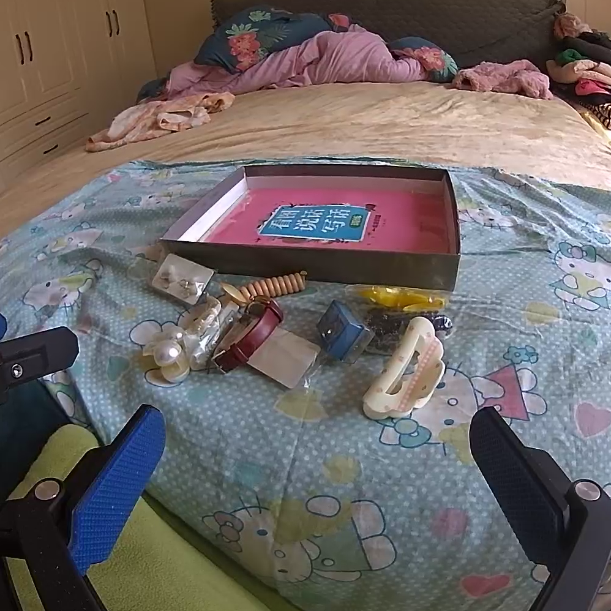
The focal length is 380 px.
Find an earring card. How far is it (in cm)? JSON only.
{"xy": [182, 276], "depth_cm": 36.1}
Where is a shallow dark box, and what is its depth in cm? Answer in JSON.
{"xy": [314, 266], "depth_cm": 34.5}
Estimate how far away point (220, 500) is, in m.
0.233
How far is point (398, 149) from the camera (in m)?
0.666
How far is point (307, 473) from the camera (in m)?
0.228
